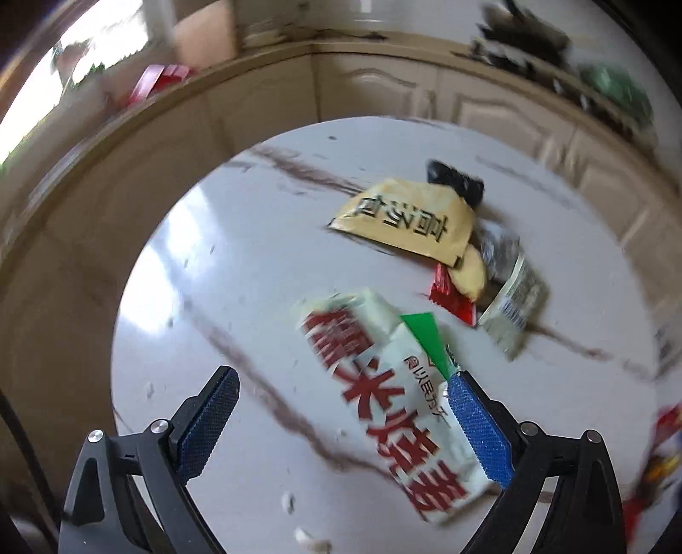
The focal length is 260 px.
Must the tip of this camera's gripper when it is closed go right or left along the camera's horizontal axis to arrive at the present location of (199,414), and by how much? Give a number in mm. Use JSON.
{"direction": "left", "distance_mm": 51}

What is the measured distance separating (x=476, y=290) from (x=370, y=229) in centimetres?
11.1

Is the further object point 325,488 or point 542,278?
point 542,278

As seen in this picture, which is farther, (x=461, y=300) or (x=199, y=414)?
(x=461, y=300)

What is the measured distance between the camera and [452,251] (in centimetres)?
21.5

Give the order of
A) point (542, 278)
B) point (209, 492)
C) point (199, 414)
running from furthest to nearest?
1. point (542, 278)
2. point (209, 492)
3. point (199, 414)

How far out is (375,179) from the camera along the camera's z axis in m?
0.303

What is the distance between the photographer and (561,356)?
180 mm

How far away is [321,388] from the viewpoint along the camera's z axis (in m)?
0.190

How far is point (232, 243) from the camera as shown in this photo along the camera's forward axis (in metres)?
0.266

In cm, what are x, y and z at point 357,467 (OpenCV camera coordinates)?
(0.7, 12.3, 16.0)

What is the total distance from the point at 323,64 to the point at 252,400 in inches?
34.09

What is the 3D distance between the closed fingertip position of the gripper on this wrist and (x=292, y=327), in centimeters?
9.6

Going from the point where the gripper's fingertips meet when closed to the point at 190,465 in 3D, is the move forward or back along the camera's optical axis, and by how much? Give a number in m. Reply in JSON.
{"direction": "back", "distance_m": 0.070}

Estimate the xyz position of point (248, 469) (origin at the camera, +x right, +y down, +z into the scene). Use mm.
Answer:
(-75, 133, 160)

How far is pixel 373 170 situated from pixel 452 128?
22.4 centimetres

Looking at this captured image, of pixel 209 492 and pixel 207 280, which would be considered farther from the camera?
pixel 207 280

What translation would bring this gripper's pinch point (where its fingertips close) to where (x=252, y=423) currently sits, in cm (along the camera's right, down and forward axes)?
(-7.3, 6.5, 4.7)

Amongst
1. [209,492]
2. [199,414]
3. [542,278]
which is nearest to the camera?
[199,414]

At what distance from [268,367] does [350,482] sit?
0.358ft

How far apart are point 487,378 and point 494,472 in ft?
0.431

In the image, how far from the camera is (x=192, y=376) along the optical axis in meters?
0.195

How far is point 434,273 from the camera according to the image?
23.0 cm

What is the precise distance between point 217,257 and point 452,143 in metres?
0.381

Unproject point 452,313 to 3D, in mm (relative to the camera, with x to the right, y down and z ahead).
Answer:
(86, 16, 207)

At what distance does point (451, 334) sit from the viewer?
0.201 m

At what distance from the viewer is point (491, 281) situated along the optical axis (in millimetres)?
218
